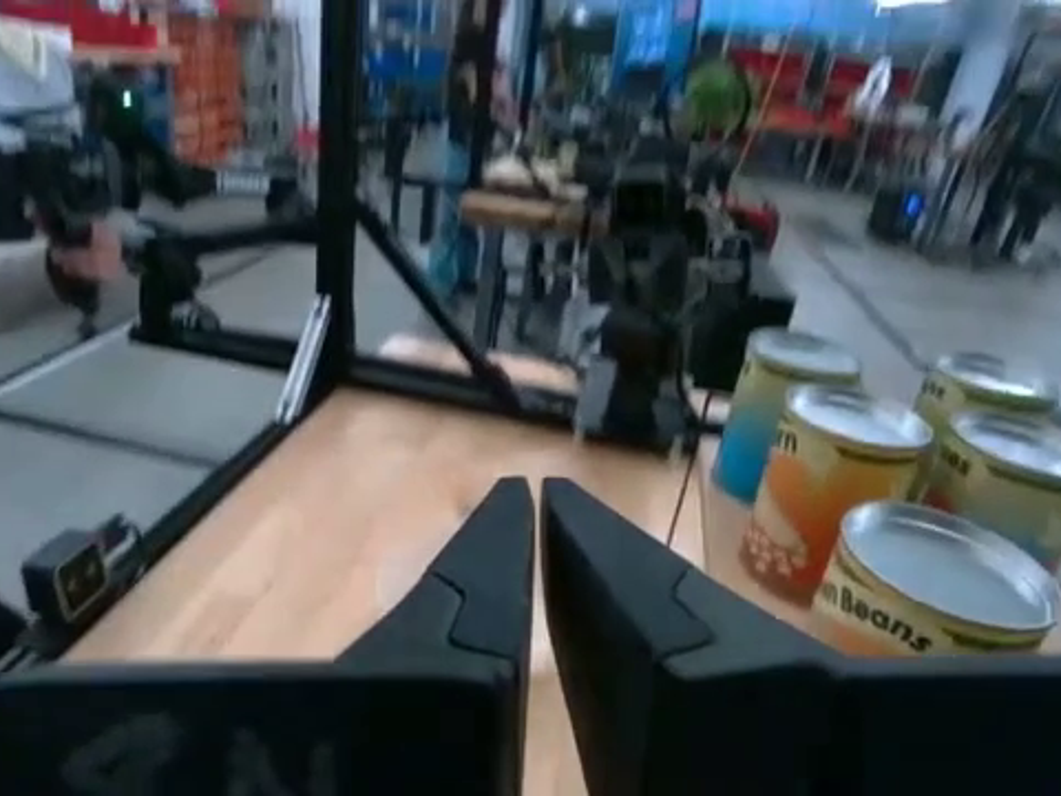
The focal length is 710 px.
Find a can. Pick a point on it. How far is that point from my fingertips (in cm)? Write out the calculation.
Where the fingertips would meet: at (540, 518), depth: about 10.9 cm
Can: at (852, 438), depth: about 32.7 cm
Ahead = object depth - fingertip depth = 32.7 - 10.9 = 21.8 cm
Right of the fingertips: about 16.6 cm
Down from the fingertips: about 0.1 cm
Straight-line distance = sqrt(ahead^2 + right^2 + down^2) = sqrt(21.8^2 + 16.6^2 + 0.1^2) = 27.4 cm
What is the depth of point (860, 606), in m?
0.24
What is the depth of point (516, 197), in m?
2.13
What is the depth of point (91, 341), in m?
2.90
